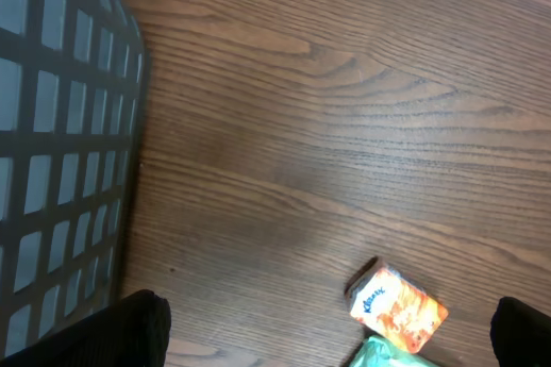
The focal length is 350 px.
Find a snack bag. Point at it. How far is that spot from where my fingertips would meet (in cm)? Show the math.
Where the fingertips would meet: at (323, 312), depth ≈ 9.5 cm
Snack bag: at (393, 306), depth ≈ 29.4 cm
Ahead = object depth − fingertip depth = 29.4 − 9.5 = 19.9 cm
Right of the fingertips ≈ 5.7 cm
Down from the fingertips ≈ 6.6 cm
Total distance = √(ahead² + right² + down²) = √(19.9² + 5.7² + 6.6²) = 21.7 cm
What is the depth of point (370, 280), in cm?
29.2
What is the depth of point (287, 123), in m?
0.297
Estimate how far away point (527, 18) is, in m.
0.299
